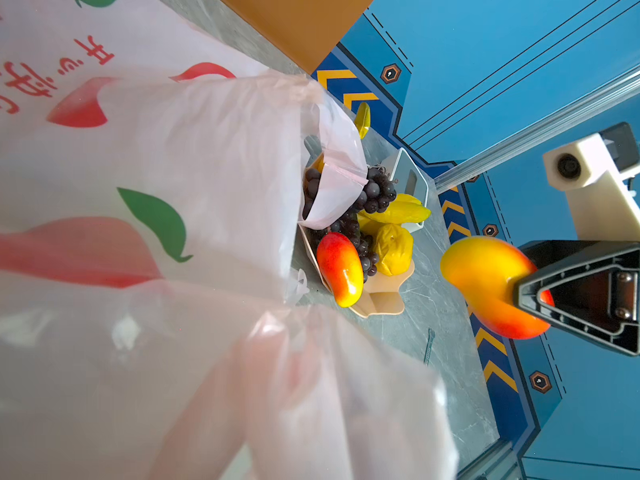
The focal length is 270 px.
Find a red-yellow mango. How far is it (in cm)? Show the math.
Pixel: (489, 283)
Opposite edges: (469, 310), (532, 263)
Size in pixels = √((532 − 469)² + (310 − 263)²) = 79 px
Real size ≈ 5.1 cm
Depth = focal length × real size ÷ size in pixels = 270 × 5.1 ÷ 79 = 17.4 cm
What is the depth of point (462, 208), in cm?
92.8
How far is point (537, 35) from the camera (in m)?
0.56
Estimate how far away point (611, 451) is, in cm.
55.4
